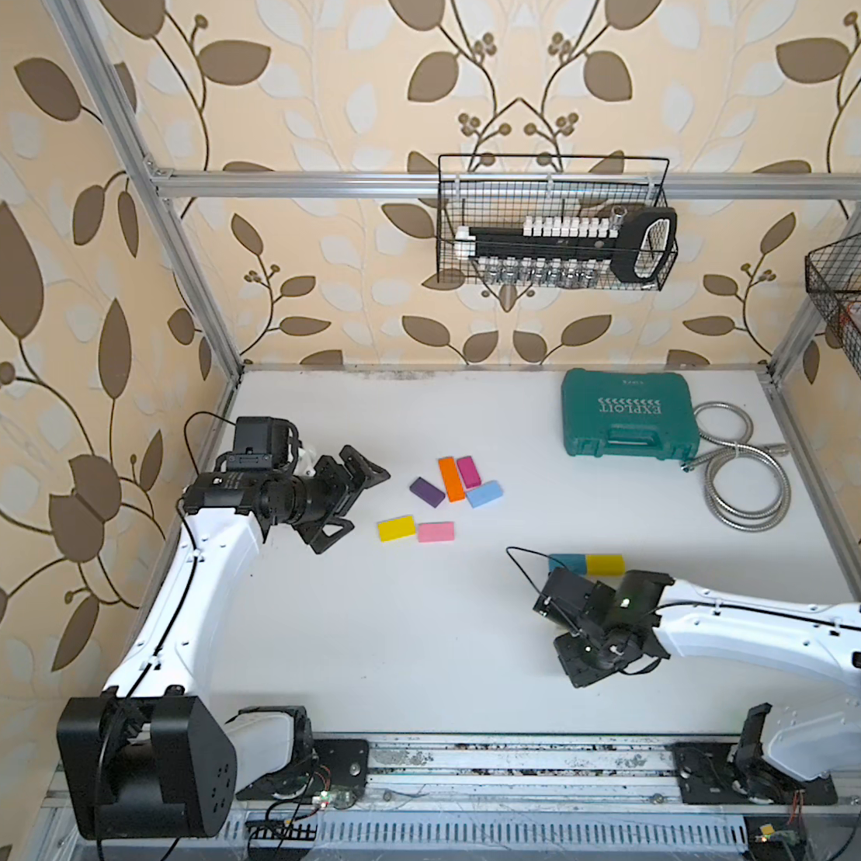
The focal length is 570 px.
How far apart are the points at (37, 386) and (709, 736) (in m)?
0.995
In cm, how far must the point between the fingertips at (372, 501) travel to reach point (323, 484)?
10.7
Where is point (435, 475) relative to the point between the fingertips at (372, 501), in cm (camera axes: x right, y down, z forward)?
7.3, -1.5, 24.8
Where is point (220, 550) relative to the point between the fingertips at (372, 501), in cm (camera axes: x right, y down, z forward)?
-8.2, 0.3, -30.0
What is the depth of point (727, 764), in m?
0.745
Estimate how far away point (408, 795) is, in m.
0.730
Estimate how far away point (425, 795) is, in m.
0.730
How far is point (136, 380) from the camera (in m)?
0.919
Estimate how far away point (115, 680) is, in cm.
41.7
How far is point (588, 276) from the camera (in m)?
0.902
